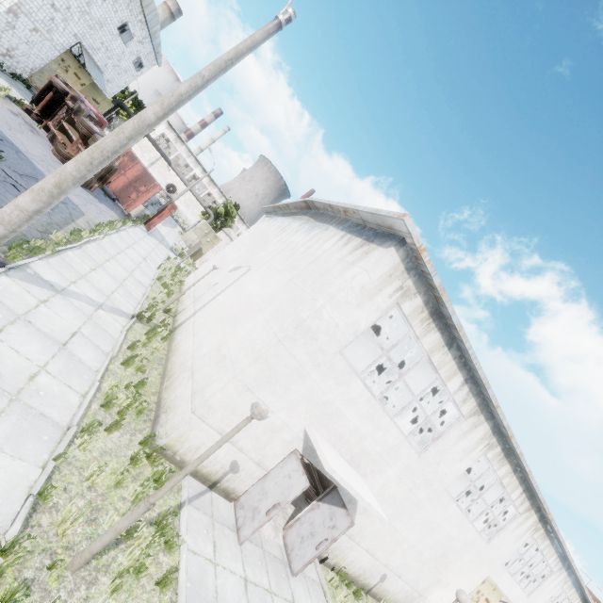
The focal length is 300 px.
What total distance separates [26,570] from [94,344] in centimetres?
524

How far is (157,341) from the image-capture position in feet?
37.9

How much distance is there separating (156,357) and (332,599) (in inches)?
375

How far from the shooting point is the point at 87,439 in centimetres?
552

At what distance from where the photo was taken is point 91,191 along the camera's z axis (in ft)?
58.2

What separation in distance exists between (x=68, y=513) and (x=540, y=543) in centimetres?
2133

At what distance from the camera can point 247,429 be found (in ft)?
25.5

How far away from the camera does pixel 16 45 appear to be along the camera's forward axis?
64.4 ft

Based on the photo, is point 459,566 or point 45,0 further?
point 45,0

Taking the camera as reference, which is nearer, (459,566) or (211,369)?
(211,369)

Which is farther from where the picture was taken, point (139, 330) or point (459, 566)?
point (459, 566)

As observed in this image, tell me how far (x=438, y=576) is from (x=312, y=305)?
1429cm

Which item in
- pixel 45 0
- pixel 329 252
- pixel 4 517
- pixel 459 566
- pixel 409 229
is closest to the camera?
pixel 4 517

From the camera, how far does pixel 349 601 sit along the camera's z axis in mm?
9703

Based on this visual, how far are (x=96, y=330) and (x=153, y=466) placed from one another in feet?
14.4

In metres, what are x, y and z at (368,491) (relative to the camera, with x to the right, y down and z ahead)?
(2.01, 5.66, 8.98)

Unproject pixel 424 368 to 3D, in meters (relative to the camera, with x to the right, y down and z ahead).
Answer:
(7.01, 3.84, 17.19)

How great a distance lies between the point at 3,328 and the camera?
19.5ft

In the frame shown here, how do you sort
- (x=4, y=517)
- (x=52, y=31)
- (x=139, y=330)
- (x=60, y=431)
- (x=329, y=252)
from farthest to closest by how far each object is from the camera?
(x=52, y=31) > (x=139, y=330) > (x=329, y=252) > (x=60, y=431) > (x=4, y=517)

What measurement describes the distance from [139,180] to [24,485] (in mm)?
23694

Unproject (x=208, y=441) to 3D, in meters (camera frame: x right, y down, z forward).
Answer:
(-2.32, 3.49, 7.52)

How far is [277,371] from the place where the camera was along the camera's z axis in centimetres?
755

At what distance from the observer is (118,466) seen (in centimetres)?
575
